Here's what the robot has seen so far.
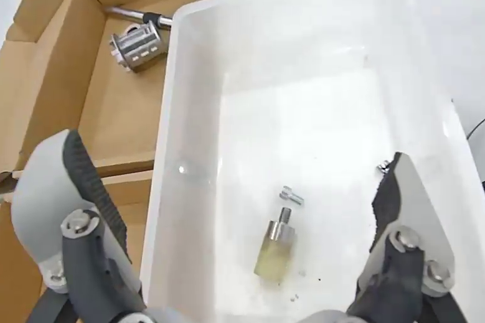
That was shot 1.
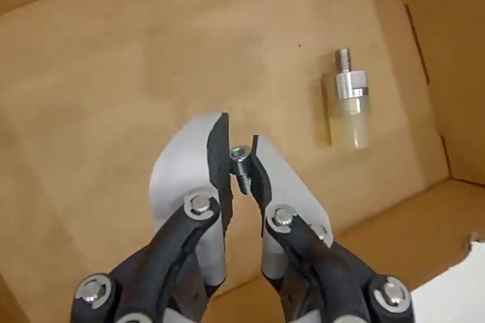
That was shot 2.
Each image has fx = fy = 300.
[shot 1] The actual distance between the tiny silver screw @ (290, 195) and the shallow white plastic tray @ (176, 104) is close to 13.1 cm.
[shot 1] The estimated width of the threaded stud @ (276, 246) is 2.5 cm.
